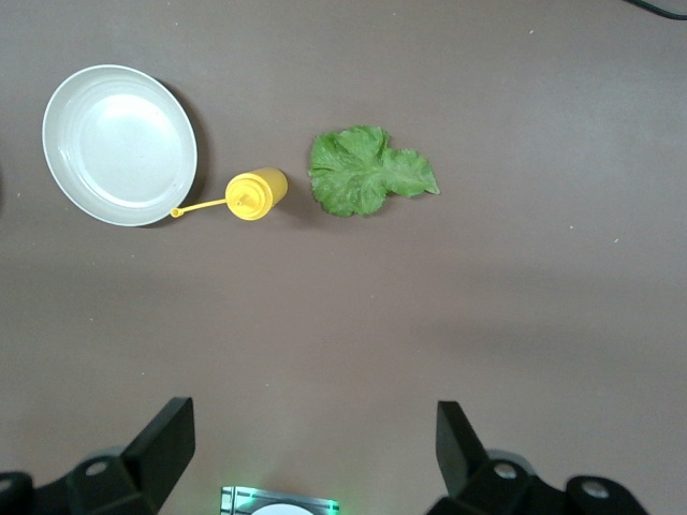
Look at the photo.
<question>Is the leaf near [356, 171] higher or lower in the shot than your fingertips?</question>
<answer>higher</answer>
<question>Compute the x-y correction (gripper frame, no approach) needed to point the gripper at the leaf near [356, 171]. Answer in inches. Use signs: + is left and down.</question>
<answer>[-1.1, -5.1]</answer>
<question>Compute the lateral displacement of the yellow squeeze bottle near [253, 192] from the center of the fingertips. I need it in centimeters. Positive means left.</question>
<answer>7.7</answer>
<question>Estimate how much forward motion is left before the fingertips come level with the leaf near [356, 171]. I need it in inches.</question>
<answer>15.3</answer>
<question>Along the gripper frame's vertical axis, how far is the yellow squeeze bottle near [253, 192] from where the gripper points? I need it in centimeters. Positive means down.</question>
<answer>-9.6</answer>
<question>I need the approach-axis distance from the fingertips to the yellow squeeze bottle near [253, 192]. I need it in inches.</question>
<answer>10.1</answer>
